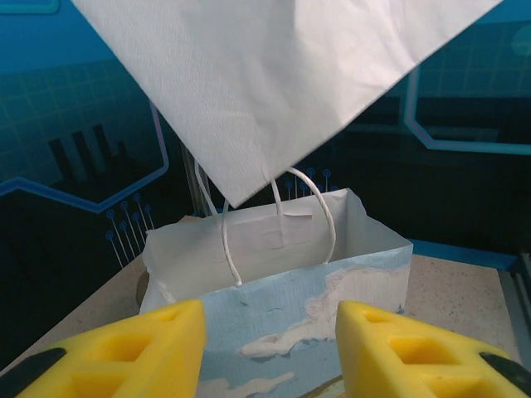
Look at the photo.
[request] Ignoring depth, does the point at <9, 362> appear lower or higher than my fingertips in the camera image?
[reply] lower
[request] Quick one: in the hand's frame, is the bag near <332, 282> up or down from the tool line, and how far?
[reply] down: 96 millimetres
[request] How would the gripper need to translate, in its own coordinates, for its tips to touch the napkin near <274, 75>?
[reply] right: 1 millimetre, up: 56 millimetres, forward: 93 millimetres
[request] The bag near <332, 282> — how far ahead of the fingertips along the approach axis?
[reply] 124 millimetres
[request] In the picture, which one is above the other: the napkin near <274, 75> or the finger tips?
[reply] the napkin near <274, 75>
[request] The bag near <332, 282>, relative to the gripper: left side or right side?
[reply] right
